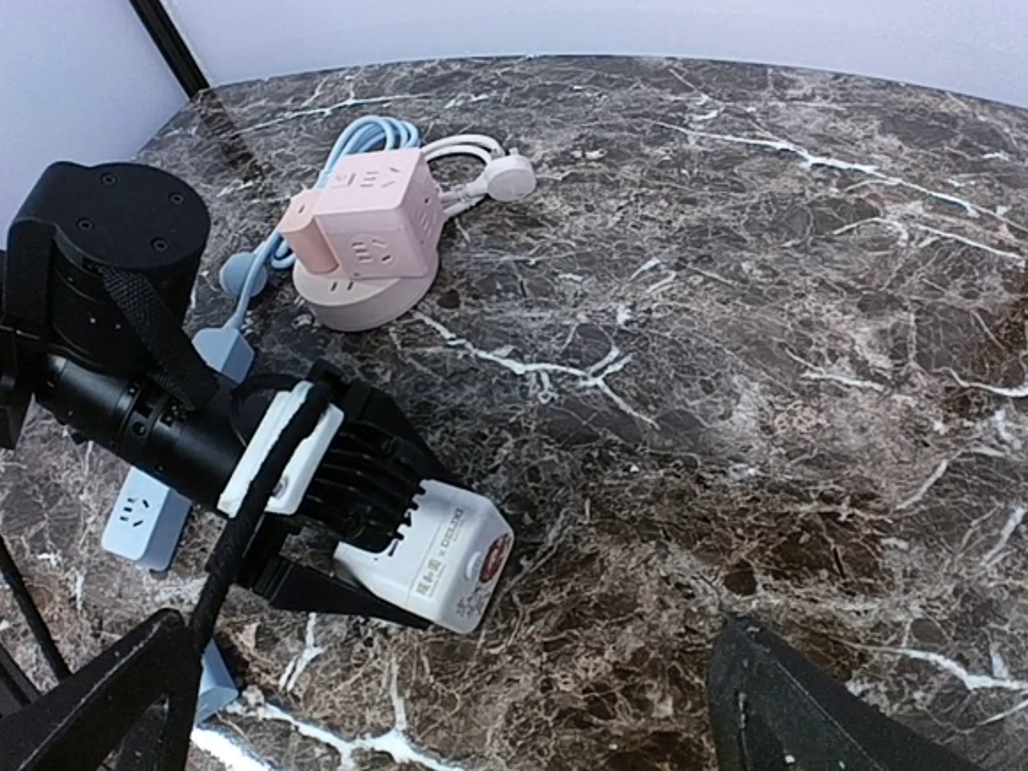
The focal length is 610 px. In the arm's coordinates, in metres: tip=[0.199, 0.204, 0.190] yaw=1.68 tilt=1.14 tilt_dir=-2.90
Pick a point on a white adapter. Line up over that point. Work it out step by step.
White adapter: at (440, 575)
Where the gripper would land: (569, 716)
Error right in the picture: about -0.042 m
Error up in the picture: about 0.056 m
Picture right, in the arm's axes = (cos(yaw), sin(yaw)) = (cos(1.68), sin(1.68)) = (-0.109, 0.994)
Picture up, in the arm's axes = (-sin(yaw), cos(yaw)) = (-0.994, -0.109)
Move = error right * picture right + error up * picture up = -0.042 * (-0.109, 0.994) + 0.056 * (-0.994, -0.109) = (-0.051, -0.048) m
Target = tip + move = (0.199, 0.204) + (-0.051, -0.048) = (0.148, 0.156) m
Length of the move = sqrt((-0.051)^2 + (-0.048)^2) = 0.070 m
Lined up to begin with (within 0.02 m)? 0.070 >= 0.02, so no
